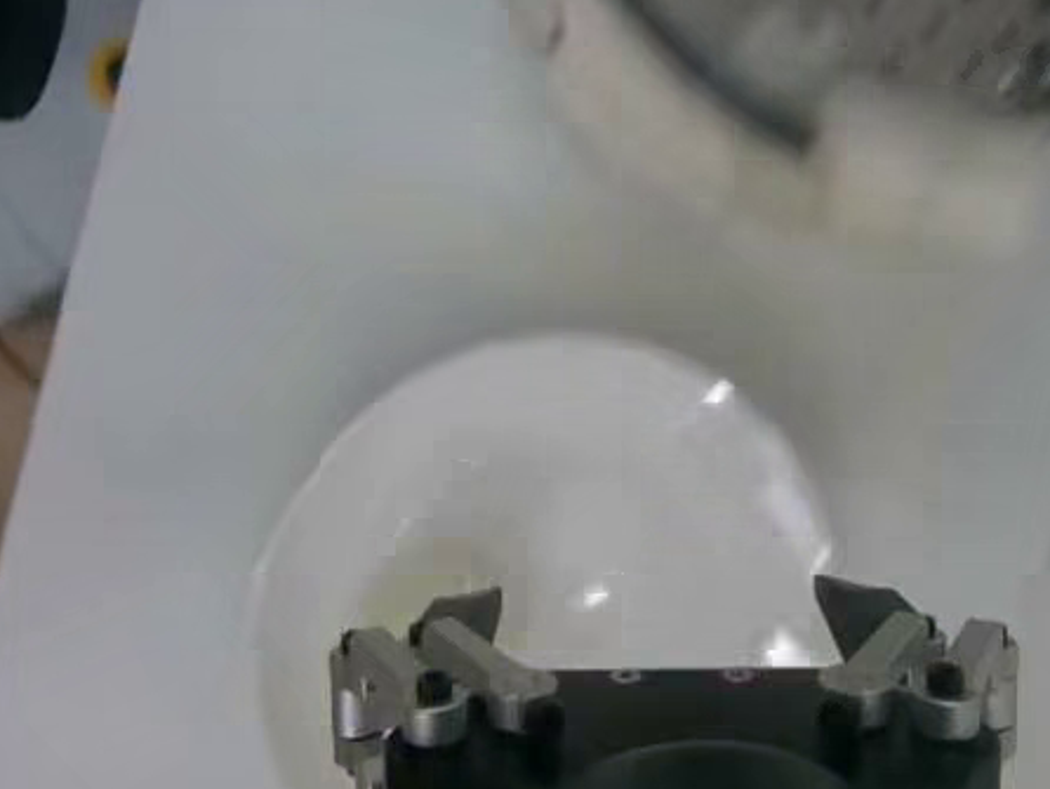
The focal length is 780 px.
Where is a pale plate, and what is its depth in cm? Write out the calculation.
Pixel: (552, 514)
Endpoints: (254, 586), (804, 475)
Size in the image = √((804 − 254)² + (586 − 475)²) = 561 px
Physical size ≈ 28.8 cm
Distance from the camera = focal length × physical size ÷ size in the image = 780 × 28.8 ÷ 561 = 40.0 cm
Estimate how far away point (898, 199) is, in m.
0.249
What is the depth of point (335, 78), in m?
0.380
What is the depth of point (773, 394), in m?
0.452
